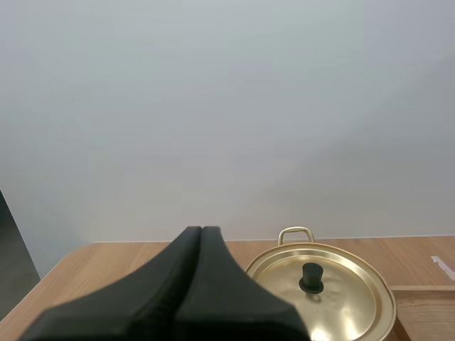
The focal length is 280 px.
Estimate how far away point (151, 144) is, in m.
0.48
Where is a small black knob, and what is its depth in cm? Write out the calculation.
Position in the image: (311, 278)
Opposite edges: (311, 263), (311, 293)
Size in pixels = 293 − 263 = 30 px
True size ≈ 3.3 cm
Depth = focal length × true size / size in pixels = 280 × 3.3 / 30 = 30.8 cm
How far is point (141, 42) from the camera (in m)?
0.42
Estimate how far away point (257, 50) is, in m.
0.42
